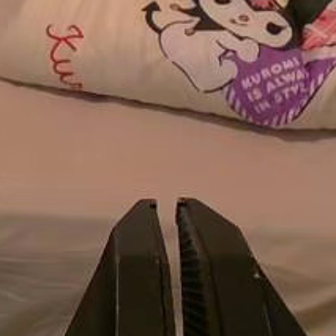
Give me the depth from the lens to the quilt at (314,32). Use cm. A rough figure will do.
It's roughly 65 centimeters from the lens.

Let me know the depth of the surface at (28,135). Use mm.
Roughly 625 millimeters from the viewpoint.

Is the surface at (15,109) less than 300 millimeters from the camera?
Nope

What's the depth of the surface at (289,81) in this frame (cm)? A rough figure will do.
Roughly 62 centimeters.

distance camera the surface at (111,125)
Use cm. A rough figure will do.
Depth: 64 centimeters.

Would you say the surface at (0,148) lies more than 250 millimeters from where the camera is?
Yep

